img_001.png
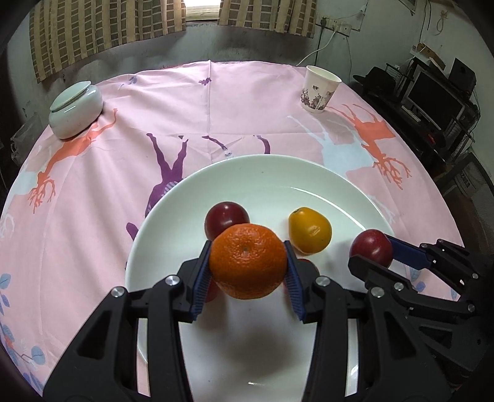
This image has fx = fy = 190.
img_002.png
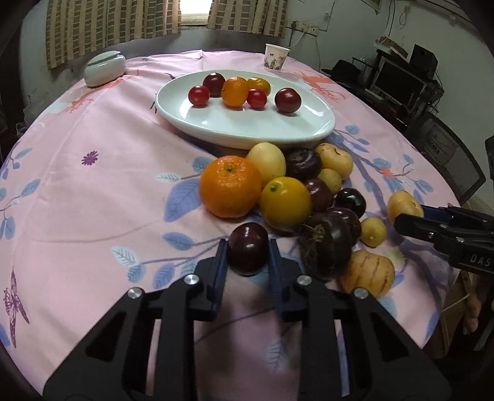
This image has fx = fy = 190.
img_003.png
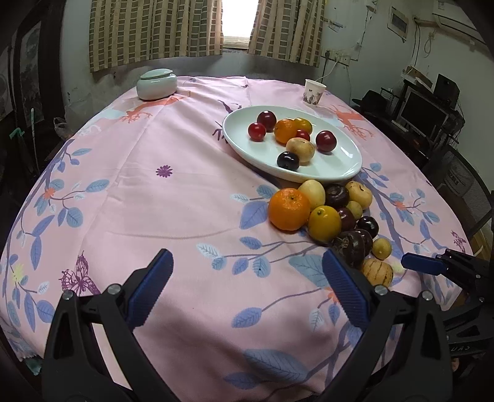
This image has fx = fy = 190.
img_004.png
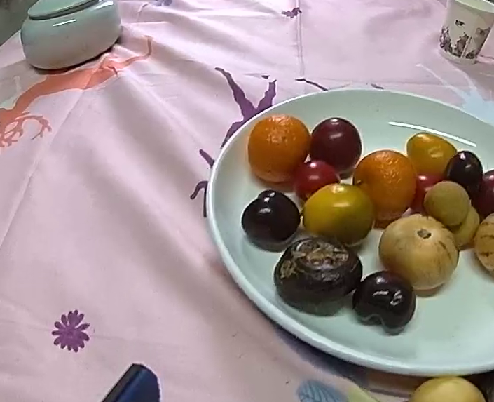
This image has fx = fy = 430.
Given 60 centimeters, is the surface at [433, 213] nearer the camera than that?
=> Yes
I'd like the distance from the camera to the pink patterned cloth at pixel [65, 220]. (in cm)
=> 30.0
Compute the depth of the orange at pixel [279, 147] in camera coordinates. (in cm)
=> 27.9
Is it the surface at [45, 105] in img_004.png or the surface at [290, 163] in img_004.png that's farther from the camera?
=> surface at [45, 105] in img_004.png
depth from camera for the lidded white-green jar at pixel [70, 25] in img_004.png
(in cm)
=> 47.0
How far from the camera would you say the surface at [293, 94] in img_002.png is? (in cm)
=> 24.7
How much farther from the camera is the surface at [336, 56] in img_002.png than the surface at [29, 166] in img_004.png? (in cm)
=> 71.8
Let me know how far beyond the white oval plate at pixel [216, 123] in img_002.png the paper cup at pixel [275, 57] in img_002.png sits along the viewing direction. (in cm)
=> 20.9
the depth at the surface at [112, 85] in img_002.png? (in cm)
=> 32.3
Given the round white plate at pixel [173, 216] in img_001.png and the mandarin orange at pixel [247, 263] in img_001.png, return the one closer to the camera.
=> mandarin orange
